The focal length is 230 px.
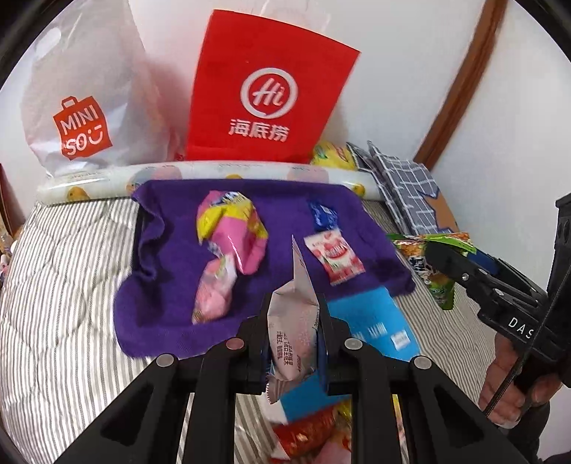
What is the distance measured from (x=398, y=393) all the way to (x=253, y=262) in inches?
7.18

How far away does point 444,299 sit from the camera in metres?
0.158

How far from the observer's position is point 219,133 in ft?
1.074

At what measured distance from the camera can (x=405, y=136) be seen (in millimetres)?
592

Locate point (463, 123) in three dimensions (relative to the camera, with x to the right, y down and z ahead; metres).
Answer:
(0.555, -0.353, 0.495)

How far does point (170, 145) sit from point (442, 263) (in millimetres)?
406

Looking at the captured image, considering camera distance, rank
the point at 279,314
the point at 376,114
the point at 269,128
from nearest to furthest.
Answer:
the point at 279,314
the point at 269,128
the point at 376,114

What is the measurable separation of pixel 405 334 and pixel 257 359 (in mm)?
183

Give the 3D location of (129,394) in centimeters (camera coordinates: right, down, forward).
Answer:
(-4.9, 4.9, 4.4)

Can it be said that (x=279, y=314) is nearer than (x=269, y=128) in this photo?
Yes

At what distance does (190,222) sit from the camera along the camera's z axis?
0.911 feet

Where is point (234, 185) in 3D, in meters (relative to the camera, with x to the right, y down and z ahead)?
(-0.073, -0.067, 0.319)

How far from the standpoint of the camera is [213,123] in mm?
312

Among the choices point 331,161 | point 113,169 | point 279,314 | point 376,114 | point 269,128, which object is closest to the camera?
point 279,314

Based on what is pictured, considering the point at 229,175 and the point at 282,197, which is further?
the point at 282,197

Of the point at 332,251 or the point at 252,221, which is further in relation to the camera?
the point at 332,251

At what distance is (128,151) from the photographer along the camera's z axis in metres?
0.255

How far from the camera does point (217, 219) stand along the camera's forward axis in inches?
8.73

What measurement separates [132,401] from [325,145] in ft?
1.718

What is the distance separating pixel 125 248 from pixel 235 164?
0.634 ft

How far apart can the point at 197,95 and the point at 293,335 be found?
1.076 ft

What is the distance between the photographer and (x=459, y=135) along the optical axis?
0.519 m

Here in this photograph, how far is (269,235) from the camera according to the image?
0.304 meters
